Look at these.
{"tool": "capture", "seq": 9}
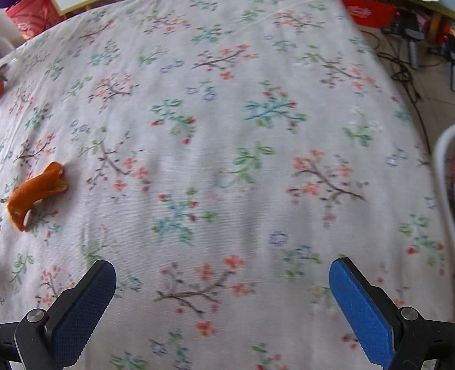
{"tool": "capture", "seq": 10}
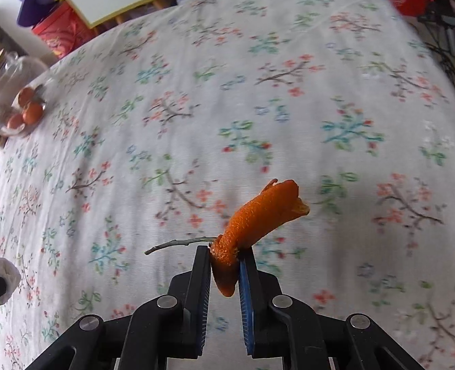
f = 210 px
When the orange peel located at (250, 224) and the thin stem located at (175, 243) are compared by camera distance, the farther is the thin stem.
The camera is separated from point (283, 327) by 6.8 centimetres.
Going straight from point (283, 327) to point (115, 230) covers 16.5 centimetres.
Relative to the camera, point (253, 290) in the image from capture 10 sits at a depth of 8.2 centimetres.
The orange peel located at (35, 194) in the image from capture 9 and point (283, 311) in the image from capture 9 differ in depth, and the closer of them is point (283, 311) in the image from capture 9.
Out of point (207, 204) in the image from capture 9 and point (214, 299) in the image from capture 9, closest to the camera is point (214, 299) in the image from capture 9.
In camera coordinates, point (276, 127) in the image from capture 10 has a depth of 17.7 centimetres.
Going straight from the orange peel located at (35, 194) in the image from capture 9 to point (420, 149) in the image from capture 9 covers 33.5 centimetres.
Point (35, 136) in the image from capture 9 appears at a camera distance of 20.9 centimetres.
